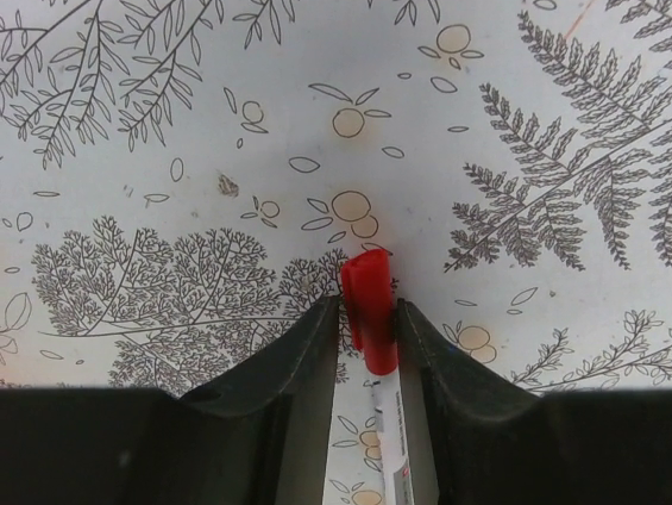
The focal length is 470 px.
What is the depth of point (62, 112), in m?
0.133
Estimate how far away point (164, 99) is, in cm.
12.8
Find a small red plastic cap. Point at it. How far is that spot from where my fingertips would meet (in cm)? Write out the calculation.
Where the fingertips would meet: pixel (366, 309), depth: about 14.9 cm
Small red plastic cap: pixel (365, 275), depth: about 13.7 cm
Ahead = object depth - fingertip depth = 13.7 - 14.9 = -1.2 cm
Right of the fingertips: about 0.0 cm
Down from the fingertips: about -1.1 cm
Total distance = sqrt(ahead^2 + right^2 + down^2) = sqrt((-1.2)^2 + 0.0^2 + (-1.1)^2) = 1.6 cm
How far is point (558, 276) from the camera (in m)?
0.140
